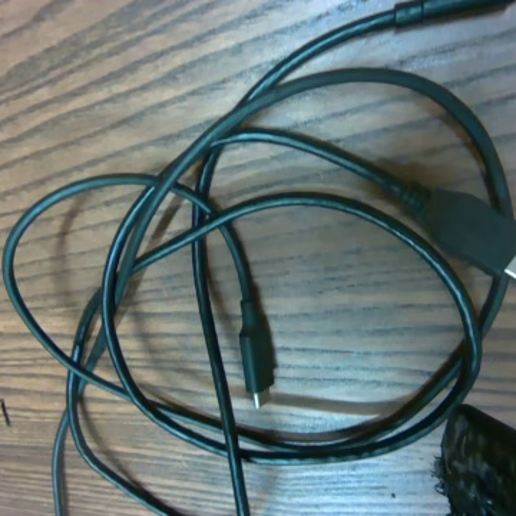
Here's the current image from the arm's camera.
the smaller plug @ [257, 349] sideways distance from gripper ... 1.4 cm to the right
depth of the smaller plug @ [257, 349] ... 17.4 cm
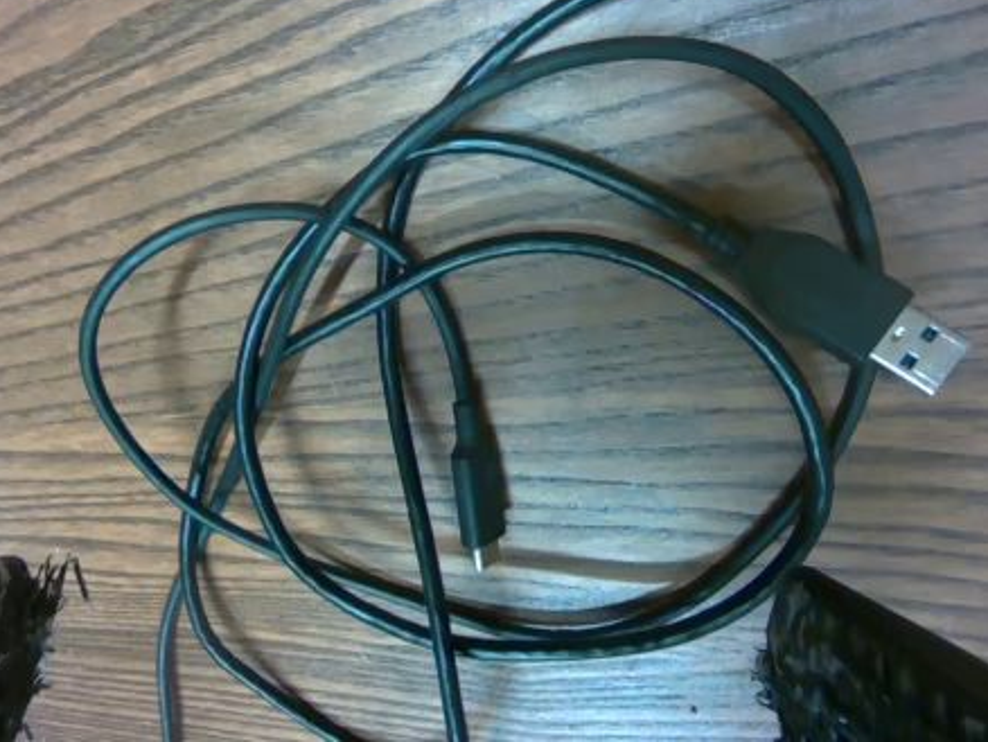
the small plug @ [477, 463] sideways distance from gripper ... 1.4 cm to the right
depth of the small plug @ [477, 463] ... 17.5 cm
